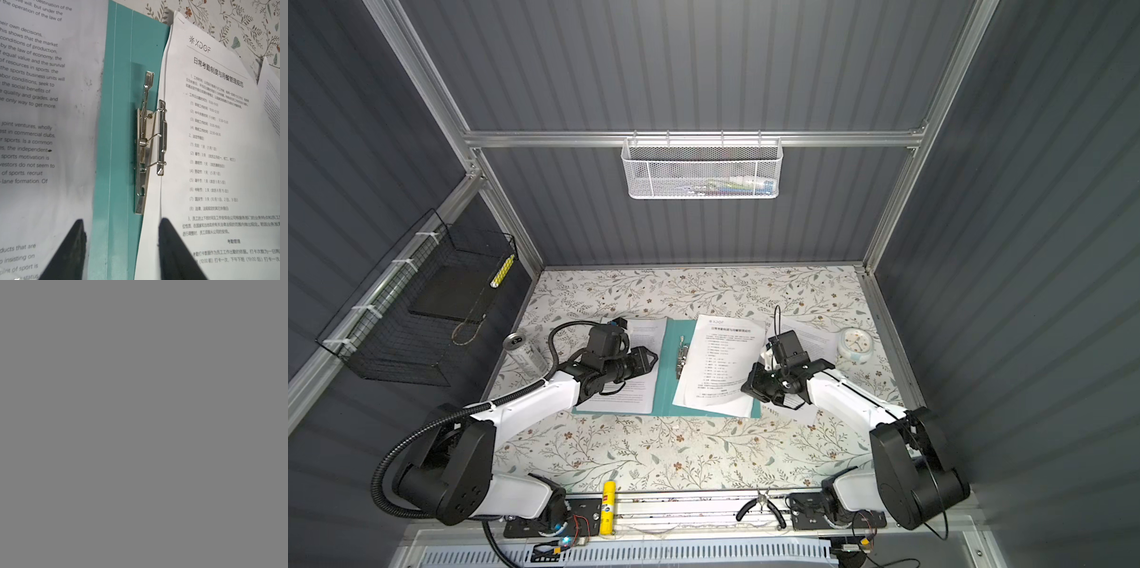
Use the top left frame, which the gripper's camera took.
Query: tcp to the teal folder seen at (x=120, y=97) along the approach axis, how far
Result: Approximately 12.4 cm.
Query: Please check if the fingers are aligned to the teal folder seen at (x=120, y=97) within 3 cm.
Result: Yes.
